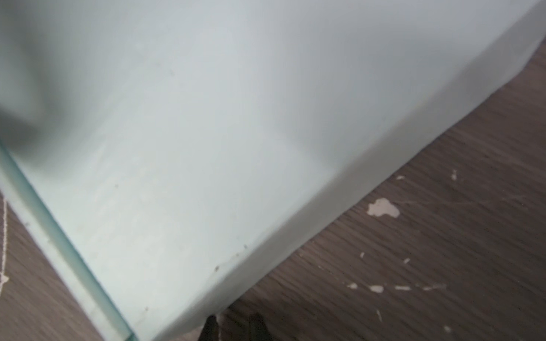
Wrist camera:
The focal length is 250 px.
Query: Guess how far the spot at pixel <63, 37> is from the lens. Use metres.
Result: It's 0.069 metres away.
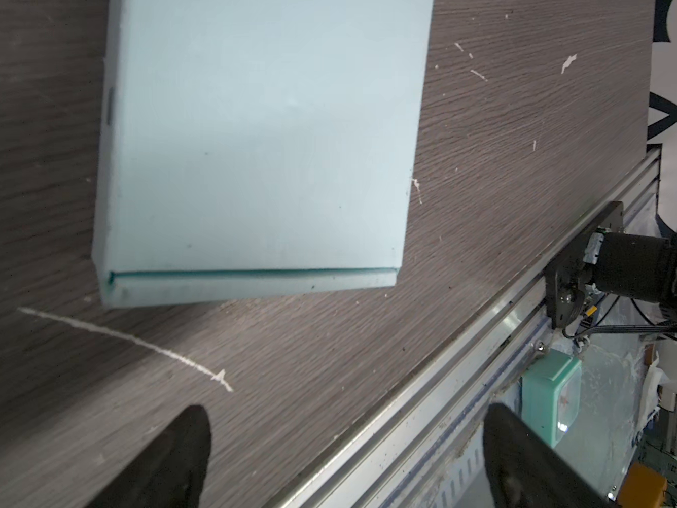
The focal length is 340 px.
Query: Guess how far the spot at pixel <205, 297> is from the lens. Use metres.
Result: It's 0.095 metres away.
